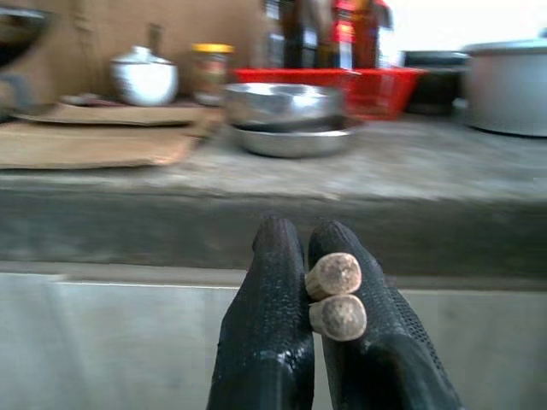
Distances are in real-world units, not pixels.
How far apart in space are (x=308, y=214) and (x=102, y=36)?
28.73 inches

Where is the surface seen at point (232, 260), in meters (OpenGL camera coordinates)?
(-0.036, -0.053, -0.310)

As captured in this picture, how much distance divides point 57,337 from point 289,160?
1.017 feet

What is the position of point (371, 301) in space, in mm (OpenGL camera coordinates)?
(19, -19, -66)

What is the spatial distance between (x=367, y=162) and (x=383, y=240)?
10.2cm

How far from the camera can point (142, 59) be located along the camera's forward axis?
692mm

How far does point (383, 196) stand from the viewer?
11.06 inches

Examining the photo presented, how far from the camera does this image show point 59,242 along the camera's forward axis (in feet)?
1.036

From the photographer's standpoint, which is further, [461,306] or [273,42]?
[273,42]

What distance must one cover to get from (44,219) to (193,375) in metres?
0.218

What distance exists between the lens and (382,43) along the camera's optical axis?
1.847 feet

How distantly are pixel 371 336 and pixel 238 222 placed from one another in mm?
237

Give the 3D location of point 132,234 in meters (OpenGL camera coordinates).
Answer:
(-0.124, -0.030, -0.306)

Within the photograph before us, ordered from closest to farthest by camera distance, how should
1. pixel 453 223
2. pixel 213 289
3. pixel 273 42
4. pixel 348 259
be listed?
pixel 348 259, pixel 453 223, pixel 213 289, pixel 273 42

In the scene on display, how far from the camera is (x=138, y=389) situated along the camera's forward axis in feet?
1.280

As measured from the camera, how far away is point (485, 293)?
30.8 centimetres

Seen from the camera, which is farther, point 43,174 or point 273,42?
point 273,42

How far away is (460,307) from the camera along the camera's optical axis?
31.6 centimetres

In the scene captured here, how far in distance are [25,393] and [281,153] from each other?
0.414 meters

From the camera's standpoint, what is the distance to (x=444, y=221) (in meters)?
0.283

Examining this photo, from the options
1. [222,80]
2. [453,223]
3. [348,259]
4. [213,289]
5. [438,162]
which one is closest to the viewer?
[348,259]

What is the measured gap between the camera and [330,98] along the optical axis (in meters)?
0.374

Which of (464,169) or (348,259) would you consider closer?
(348,259)
